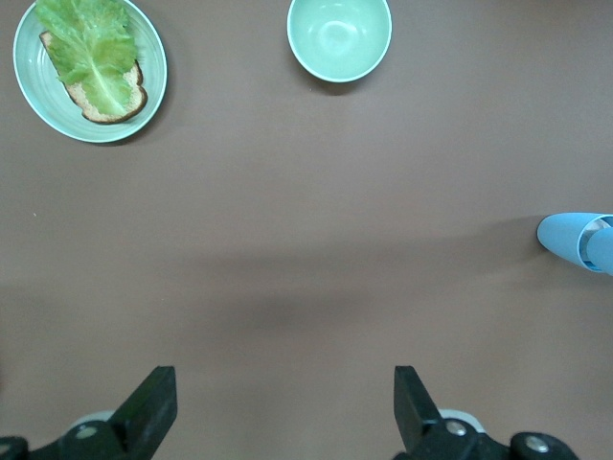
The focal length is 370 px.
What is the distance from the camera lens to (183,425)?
0.62 meters

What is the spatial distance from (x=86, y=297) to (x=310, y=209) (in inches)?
14.83

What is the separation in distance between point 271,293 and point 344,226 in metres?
0.16

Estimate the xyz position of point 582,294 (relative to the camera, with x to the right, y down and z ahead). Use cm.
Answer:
(45.2, 10.0, 60.9)

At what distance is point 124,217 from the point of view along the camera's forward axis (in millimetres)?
557

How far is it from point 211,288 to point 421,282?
33.4cm

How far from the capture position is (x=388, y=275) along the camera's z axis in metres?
0.59

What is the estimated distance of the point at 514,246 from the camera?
0.59 metres

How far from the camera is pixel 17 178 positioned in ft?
1.77

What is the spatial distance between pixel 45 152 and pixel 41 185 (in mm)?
48

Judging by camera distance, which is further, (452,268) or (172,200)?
(452,268)

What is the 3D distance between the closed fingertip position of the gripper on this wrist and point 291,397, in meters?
0.50

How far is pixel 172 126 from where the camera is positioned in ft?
1.76

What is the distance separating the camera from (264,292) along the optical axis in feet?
1.92

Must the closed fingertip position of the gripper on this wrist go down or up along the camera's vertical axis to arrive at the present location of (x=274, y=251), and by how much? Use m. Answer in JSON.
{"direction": "up", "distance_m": 0.035}

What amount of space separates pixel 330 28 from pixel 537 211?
16.54 inches

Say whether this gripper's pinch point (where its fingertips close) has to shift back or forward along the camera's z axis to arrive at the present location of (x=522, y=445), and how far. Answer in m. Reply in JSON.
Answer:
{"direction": "back", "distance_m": 0.069}

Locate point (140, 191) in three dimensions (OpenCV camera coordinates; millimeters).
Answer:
(-252, -64, 551)

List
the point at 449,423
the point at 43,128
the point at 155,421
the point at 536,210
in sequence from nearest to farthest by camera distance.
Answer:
the point at 449,423 < the point at 155,421 < the point at 43,128 < the point at 536,210

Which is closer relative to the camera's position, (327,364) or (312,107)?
(312,107)

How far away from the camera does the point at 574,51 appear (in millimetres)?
541

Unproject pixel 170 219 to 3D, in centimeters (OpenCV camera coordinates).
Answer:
(-21.0, -2.2, 56.1)

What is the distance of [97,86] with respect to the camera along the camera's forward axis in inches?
19.07

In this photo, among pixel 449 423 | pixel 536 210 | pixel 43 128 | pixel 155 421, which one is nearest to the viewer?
pixel 449 423

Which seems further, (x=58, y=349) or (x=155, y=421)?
(x=58, y=349)

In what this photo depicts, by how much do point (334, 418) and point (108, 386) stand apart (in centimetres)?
37.9

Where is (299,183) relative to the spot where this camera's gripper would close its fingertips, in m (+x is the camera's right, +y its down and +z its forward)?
(-0.005, -0.138, 0.395)
